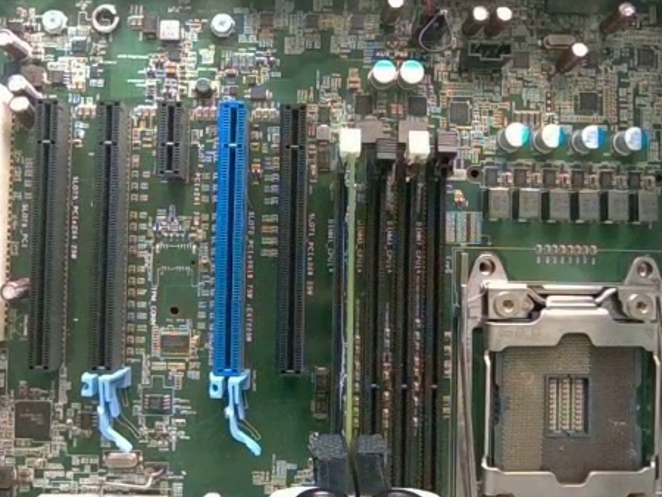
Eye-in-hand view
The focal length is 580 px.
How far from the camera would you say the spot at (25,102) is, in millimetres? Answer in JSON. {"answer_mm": 189}
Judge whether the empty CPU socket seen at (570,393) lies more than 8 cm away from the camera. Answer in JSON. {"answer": true}
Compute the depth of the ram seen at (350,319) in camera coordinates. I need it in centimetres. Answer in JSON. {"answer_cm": 19.8}
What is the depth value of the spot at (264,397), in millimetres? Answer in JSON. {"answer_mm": 202}
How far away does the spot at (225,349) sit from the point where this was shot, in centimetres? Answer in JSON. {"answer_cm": 19.5}
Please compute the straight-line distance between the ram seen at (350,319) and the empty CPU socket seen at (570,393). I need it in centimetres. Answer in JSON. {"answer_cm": 8.1}
